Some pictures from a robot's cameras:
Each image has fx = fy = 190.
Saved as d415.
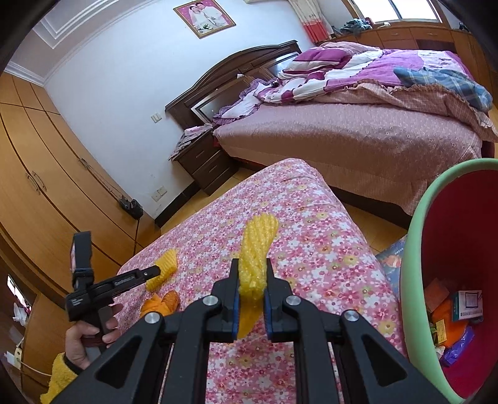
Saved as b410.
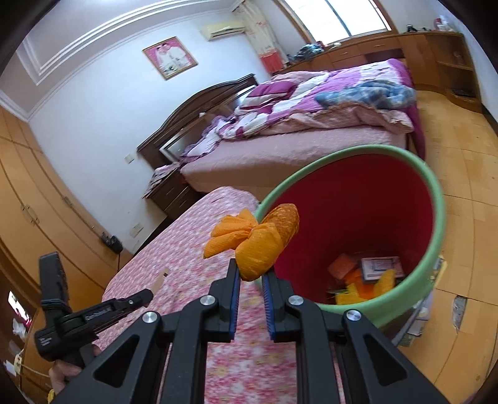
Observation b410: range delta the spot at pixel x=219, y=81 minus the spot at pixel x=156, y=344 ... 2193 mm.
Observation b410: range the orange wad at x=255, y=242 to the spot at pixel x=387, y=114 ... 595 mm.
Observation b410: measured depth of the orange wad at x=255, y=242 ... 107 mm.
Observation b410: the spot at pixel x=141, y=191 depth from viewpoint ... 1948 mm.
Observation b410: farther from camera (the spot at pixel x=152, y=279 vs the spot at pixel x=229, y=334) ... The spot at pixel x=152, y=279.
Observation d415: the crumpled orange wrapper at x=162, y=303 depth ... 215 mm.
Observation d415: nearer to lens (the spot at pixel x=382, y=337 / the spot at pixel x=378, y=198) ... The spot at pixel x=382, y=337.
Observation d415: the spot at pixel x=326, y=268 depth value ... 160 mm.
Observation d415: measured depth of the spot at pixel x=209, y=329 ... 64 mm.
